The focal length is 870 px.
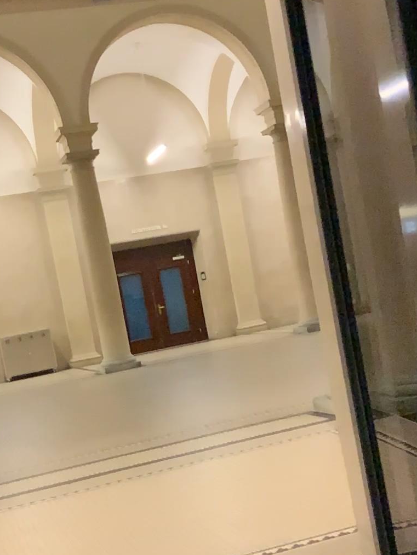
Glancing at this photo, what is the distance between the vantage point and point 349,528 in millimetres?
4107

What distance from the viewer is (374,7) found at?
96.9 inches

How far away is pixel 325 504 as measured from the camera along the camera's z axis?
457 cm

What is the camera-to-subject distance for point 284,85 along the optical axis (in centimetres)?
276

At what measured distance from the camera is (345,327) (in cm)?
278

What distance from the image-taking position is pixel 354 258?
2.79 meters
